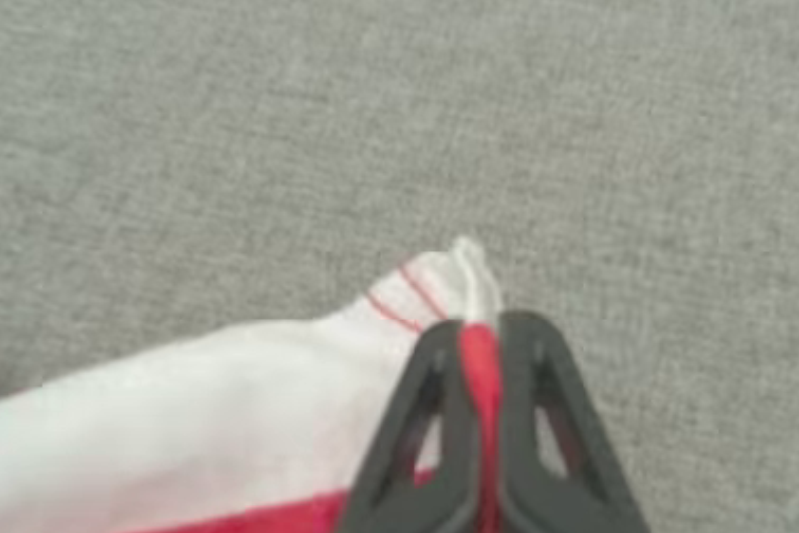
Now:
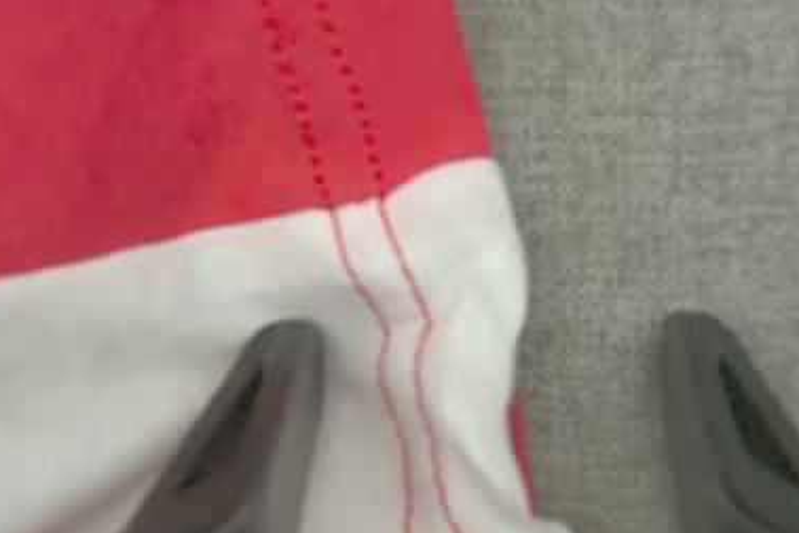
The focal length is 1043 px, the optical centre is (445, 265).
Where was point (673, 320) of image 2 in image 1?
moved
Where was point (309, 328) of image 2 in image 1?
moved
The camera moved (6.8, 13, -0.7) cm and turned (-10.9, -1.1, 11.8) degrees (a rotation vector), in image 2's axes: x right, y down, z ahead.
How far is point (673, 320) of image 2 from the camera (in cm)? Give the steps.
Match in image 1: it moved, so can't triangulate
Estimated depth ≈ 9.5 cm
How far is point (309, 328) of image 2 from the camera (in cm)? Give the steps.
Match in image 1: it moved, so can't triangulate
Estimated depth ≈ 9.9 cm
